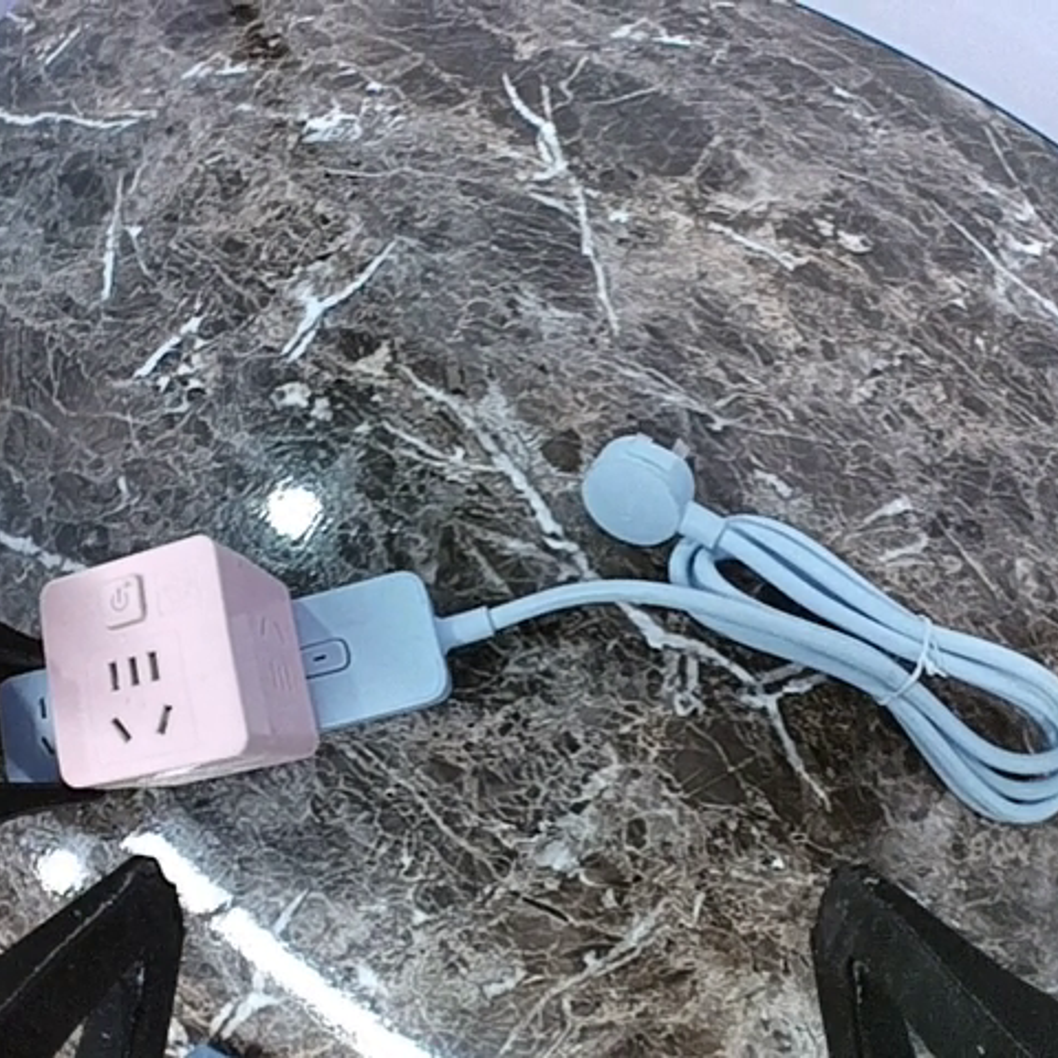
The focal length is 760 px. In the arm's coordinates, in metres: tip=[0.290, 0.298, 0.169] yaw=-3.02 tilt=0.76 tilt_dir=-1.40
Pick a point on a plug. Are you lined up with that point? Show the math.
Plug: pixel (640, 486)
Where the gripper would land, going straight down: (525, 828)
Gap right in the picture ~ 0.041 m
Gap up in the picture ~ 0.114 m
Picture right, in the arm's axes = (cos(yaw), sin(yaw)) = (cos(-3.02), sin(-3.02)) = (-0.993, -0.121)
Picture up, in the arm's axes = (-sin(yaw), cos(yaw)) = (0.121, -0.993)
Move = gap right * picture right + gap up * picture up = 0.041 * (-0.993, -0.121) + 0.114 * (0.121, -0.993) = (-0.027, -0.118) m
New position = tip + move = (0.290, 0.298) + (-0.027, -0.118) = (0.263, 0.180) m
Distance to move = sqrt((-0.027)**2 + (-0.118)**2) = 0.121 m
Lined up (within 0.02 m)? 0.121 >= 0.02, so no
